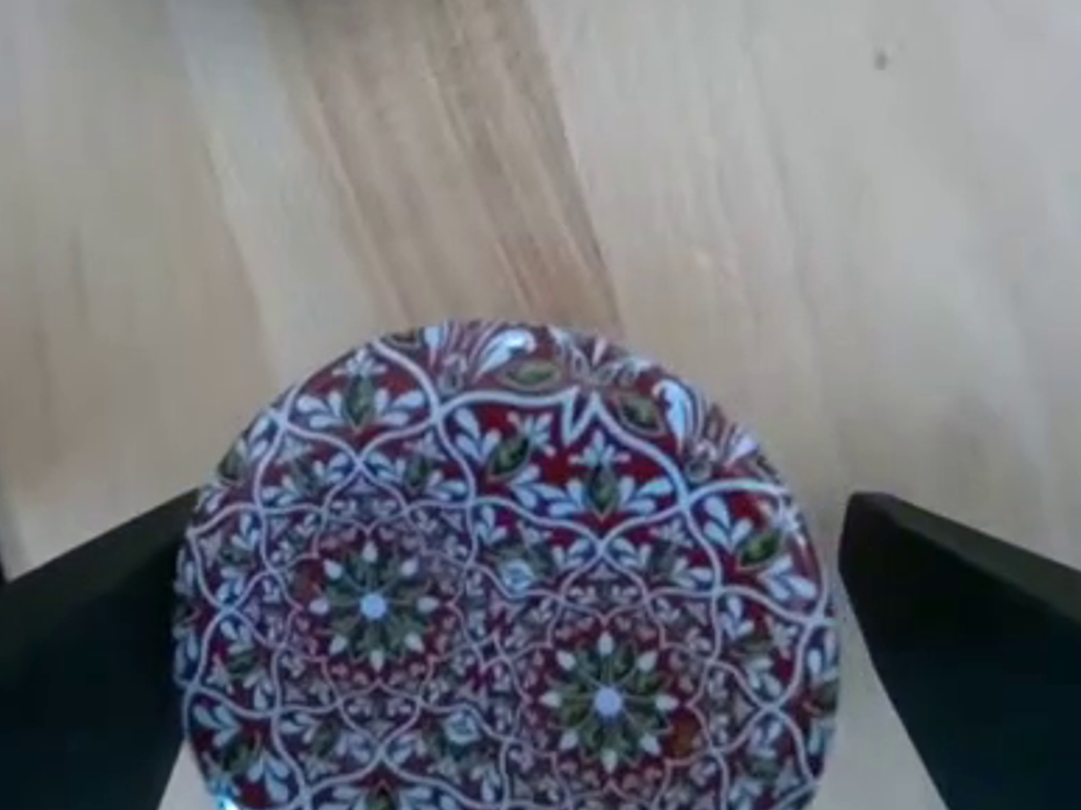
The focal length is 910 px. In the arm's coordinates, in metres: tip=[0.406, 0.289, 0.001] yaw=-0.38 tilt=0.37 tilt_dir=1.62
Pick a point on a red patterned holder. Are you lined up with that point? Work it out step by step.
Red patterned holder: at (509, 610)
Spot straight below the gripper: (550, 535)
Error right in the picture ≈ -0.001 m
Error up in the picture ≈ -0.002 m
Picture right, in the arm's axes = (cos(yaw), sin(yaw)) = (cos(-0.38), sin(-0.38)) = (0.929, -0.371)
Picture up, in the arm's axes = (-sin(yaw), cos(yaw)) = (0.371, 0.929)
Move = error right · picture right + error up · picture up = -0.001 · (0.929, -0.371) + (-0.002) · (0.371, 0.929) = (-0.002, -0.001) m
Goal = tip + move = (0.406, 0.289) + (-0.002, -0.001) = (0.404, 0.288) m
Distance to move = √((-0.002)² + (-0.001)²) = 0.002 m
Lined up (within 0.02 m)? 0.002 < 0.02, so yes
